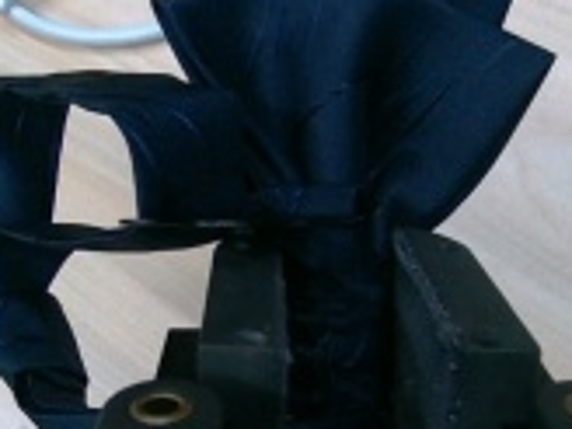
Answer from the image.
Measured from the camera, the closer of the spot at (280, 144) and the spot at (71, 197) is the spot at (280, 144).
The distance between the lens and the spot at (179, 214) is 11.1 cm.
The image puts the spot at (322, 183) at a depth of 10.9 cm.
The straight-line distance between the spot at (78, 29) and the spot at (71, 197) is 5.8 cm.
Depth comparison of the spot at (559, 427) and the spot at (116, 197): the farther is the spot at (116, 197).
Between the spot at (559, 427) and the spot at (280, 144), the distance is 6.0 cm.
